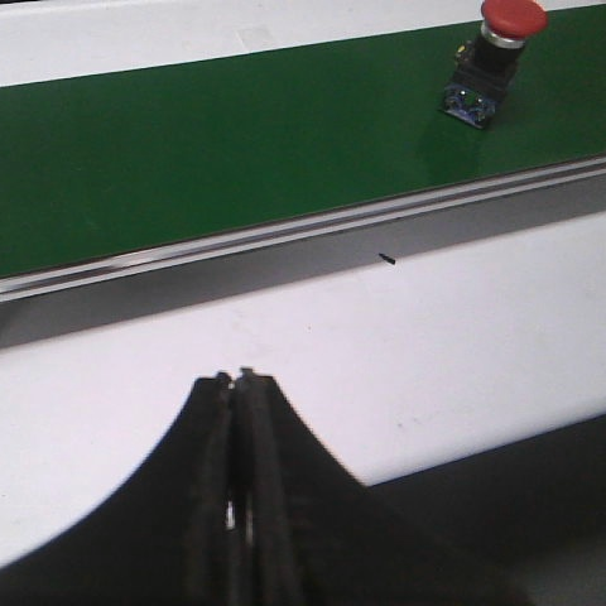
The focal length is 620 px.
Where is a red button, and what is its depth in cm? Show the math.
Location: (516, 19)
Edge pixels: (485, 19), (547, 19)
Size in pixels = 547 - 485 = 62 px
Actual size ≈ 3.5 cm
Depth = focal length · actual size / size in pixels = 620 · 3.5 / 62 = 35.0 cm
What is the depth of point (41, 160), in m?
0.37
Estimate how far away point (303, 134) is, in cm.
39.9
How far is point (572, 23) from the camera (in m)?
0.49
